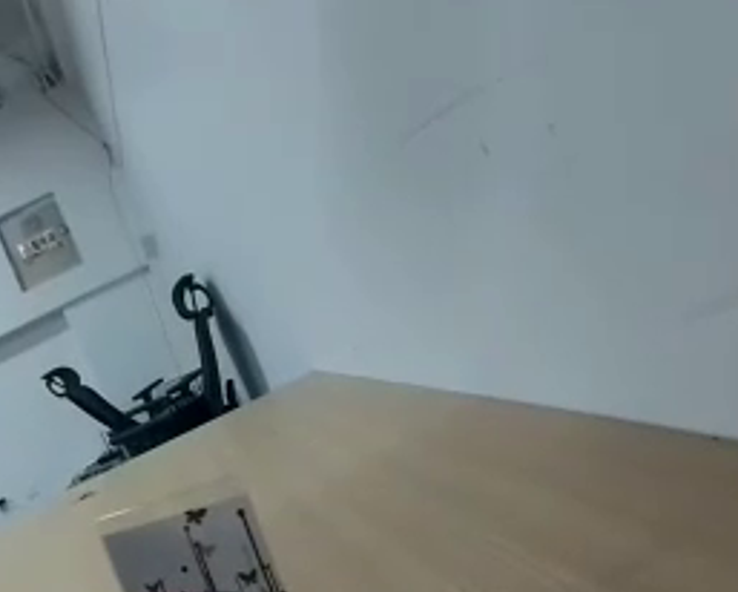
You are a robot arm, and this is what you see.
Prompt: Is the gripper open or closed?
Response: Cannot be determined; no gripper is visible.

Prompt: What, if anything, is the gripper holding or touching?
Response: Nothing visible; no gripper is in view.

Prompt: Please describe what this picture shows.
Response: The picture shows a tilted view of a light wooden surface against a pale wall, with a flat item bearing a dark butterfly pattern in the foreground and a black object with two ring-ended arms behind the surface.

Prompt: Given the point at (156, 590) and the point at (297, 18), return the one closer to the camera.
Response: The point at (156, 590).

